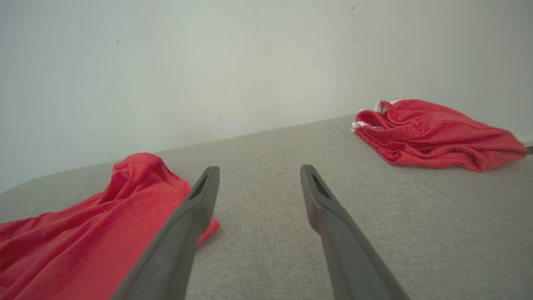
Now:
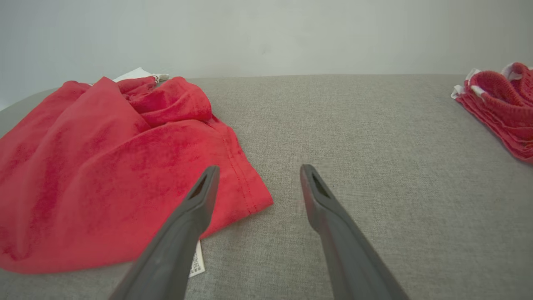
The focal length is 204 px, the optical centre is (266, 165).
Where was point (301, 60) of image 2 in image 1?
[250, 121]
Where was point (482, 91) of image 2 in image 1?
[364, 124]
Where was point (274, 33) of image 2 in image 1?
[224, 105]
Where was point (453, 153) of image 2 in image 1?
[347, 169]
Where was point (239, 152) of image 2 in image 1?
hidden
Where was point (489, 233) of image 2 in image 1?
[368, 217]
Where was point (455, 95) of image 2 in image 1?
[353, 129]
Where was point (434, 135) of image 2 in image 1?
[335, 160]
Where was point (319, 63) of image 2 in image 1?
[265, 121]
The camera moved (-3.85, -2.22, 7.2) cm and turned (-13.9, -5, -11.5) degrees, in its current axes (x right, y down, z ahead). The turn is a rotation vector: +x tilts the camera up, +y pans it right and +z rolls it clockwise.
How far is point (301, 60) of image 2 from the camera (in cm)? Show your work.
Same point in image 1: (250, 121)
Lens distortion: small
Corrected for the turn = (250, 121) rotated by (13.9, 5, 11.5) degrees = (282, 65)
Shift in x = 282 - 301 = -19 px
Pixels from centre = 282 - 266 = 16 px
Depth = (focal length * move right - pixels from centre * move ahead) / shift = (204 * (-3.85) - 16 * 7.2) / (-19) = (-785.4 - 115.2) / (-19) = -900.6 / (-19) = 47.4 cm
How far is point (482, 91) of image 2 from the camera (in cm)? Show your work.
Same point in image 1: (364, 124)
Lens distortion: too large to triangulate
Estimated depth ~ 21.0 cm
